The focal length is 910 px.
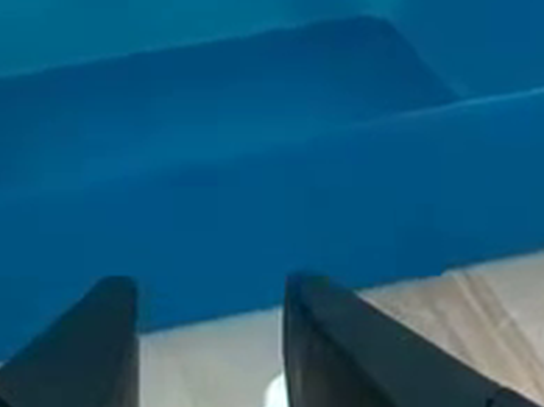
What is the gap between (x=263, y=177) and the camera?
9.54 inches

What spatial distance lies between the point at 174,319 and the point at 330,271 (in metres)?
0.049

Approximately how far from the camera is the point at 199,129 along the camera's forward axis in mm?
362

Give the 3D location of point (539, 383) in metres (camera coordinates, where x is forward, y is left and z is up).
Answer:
(0.265, -0.072, -0.049)

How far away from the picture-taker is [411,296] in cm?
29.0

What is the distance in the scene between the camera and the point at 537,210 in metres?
0.289

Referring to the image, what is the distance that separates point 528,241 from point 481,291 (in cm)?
2.3

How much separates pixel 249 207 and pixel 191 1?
0.182m

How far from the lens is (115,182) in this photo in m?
0.228

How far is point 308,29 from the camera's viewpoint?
42.3 cm

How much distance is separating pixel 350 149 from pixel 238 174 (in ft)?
0.101

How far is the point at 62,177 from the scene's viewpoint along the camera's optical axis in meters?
0.337

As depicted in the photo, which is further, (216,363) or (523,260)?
(523,260)

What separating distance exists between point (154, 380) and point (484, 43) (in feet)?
0.613

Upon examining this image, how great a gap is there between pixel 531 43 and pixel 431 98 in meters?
0.056

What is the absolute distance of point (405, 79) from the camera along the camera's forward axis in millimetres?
388

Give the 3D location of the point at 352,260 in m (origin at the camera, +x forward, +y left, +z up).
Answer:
(0.280, -0.023, -0.017)

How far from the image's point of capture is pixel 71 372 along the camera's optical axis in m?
0.077

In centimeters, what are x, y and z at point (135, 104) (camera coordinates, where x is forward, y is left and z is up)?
(37.5, 5.8, 4.2)
